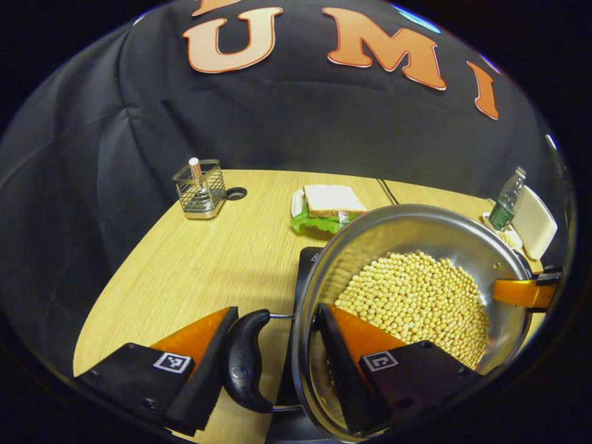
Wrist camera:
- how far away is the spot at (413, 144) from the camera in this shot
Report lengths in m. Number only.
= 0.487
- i need the depth for the spot at (192, 102)
Report lengths in m. Number only.
= 0.464
- How far from the spot at (411, 242) is the spot at (207, 303)? Report lengths in m. Number only.
= 0.284
